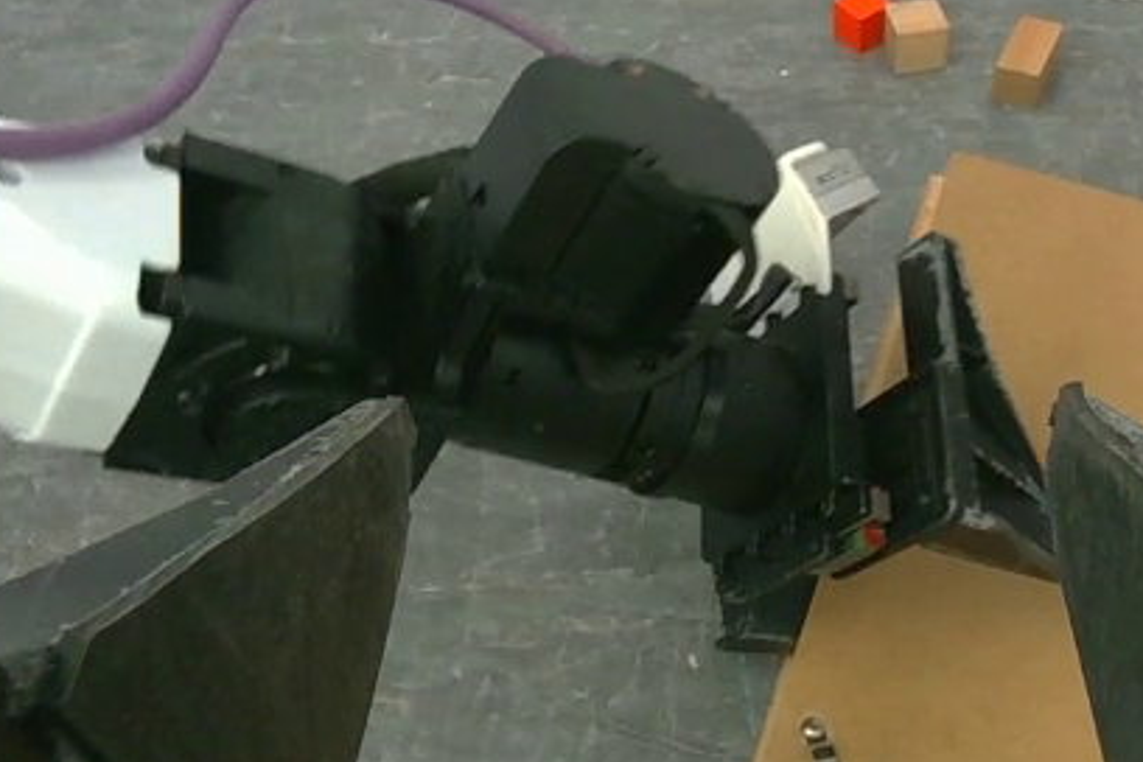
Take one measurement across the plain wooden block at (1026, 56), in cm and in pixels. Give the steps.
True span ≈ 5.2 cm
Edges: (1016, 104), (1035, 17)
Span in pixels = √((1035 - 1016)² + (104 - 17)²) = 89 px
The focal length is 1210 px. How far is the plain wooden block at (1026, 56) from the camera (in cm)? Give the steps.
Distance = focal length × true span / span in pixels = 1210 × 5.2 / 89 = 70.7 cm
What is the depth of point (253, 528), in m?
0.100
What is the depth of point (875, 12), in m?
0.695
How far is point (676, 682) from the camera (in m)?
0.463
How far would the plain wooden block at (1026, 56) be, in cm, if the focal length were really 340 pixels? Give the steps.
Distance = focal length × true span / span in pixels = 340 × 5.2 / 89 = 19.9 cm
